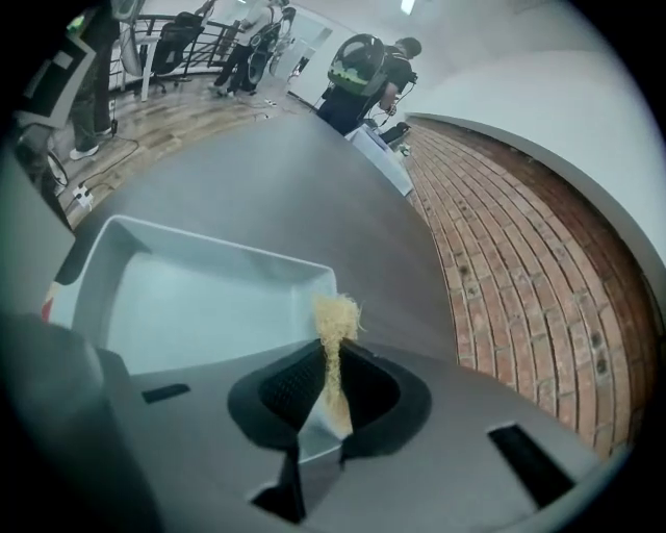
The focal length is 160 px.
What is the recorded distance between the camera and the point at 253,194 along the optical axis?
7.07 inches

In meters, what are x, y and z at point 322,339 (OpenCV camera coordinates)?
(-0.006, 0.053, 0.102)

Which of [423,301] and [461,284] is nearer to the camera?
[423,301]

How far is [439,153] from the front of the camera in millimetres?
1013

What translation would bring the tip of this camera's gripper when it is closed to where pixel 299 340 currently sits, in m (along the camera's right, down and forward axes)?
(-0.025, 0.024, 0.038)

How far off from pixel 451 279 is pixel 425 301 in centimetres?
30.9

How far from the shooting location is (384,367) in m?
0.066

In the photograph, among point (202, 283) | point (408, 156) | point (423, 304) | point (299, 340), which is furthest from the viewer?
point (408, 156)

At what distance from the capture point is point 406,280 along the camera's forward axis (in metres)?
0.330

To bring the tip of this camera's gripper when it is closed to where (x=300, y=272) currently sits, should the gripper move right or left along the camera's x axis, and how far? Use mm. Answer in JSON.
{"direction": "left", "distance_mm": 23}

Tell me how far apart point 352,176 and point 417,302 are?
14.03 inches

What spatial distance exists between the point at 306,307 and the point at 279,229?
3.90 inches

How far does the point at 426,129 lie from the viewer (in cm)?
145.7

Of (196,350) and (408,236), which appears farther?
(408,236)

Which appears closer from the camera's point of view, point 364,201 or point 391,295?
point 391,295

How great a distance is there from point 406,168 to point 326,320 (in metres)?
1.763

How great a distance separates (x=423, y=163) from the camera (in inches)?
45.20

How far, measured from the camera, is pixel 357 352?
0.083m

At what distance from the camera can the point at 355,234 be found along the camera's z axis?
0.278m

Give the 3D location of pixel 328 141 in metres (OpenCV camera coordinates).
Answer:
(-0.009, -0.373, 0.411)

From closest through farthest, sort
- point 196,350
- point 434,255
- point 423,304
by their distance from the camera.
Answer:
point 196,350 < point 423,304 < point 434,255

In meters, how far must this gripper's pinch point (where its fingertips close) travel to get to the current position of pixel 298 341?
0.052

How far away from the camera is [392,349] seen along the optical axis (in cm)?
21.8

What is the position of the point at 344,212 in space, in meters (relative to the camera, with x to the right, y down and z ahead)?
(0.025, -0.094, 0.287)

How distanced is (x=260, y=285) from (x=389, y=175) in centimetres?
121.5

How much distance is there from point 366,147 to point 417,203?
0.524 metres

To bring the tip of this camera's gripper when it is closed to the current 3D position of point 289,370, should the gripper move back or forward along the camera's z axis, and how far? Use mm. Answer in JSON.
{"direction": "back", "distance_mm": 39}
